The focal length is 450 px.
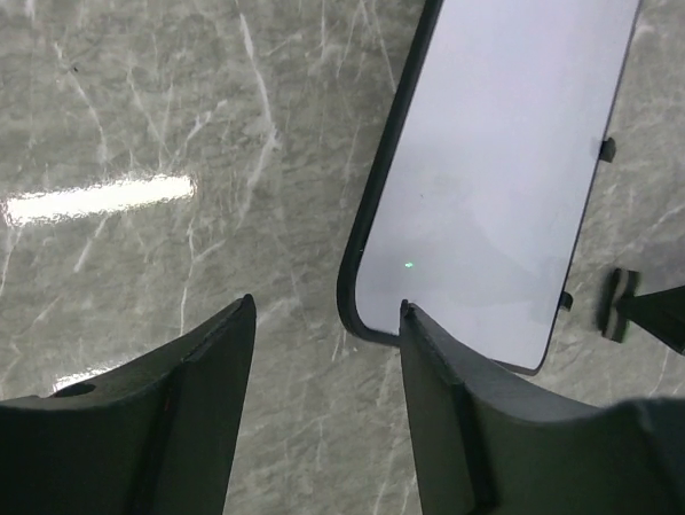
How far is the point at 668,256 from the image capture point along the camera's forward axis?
0.484m

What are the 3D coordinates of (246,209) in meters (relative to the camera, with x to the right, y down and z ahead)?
(-0.076, -0.038, 0.357)

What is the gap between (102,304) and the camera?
0.336 meters

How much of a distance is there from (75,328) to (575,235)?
419 mm

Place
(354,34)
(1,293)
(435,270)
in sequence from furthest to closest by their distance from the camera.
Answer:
(354,34)
(1,293)
(435,270)

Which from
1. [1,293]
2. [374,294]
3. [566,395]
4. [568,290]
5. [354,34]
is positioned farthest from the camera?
[566,395]

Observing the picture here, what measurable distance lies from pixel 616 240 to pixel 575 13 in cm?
25.4

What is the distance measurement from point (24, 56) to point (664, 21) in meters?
0.571

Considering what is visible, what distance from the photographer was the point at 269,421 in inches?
15.06

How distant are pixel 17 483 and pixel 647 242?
560 mm

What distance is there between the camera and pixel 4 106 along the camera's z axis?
0.305 metres

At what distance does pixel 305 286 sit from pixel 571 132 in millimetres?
240

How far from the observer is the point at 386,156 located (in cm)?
16.9

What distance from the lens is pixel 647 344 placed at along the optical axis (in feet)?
1.609

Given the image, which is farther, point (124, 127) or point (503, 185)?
point (124, 127)

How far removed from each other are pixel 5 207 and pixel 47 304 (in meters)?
0.074

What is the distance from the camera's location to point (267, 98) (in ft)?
1.154

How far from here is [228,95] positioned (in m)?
0.344

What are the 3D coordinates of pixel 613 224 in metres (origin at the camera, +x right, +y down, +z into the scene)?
(0.280, -0.034, 0.458)

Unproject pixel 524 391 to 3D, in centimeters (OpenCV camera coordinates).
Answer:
(3.1, 2.3, 7.6)

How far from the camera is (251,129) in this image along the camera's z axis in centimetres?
35.1

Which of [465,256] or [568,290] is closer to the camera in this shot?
[465,256]

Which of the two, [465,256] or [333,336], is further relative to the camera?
[333,336]
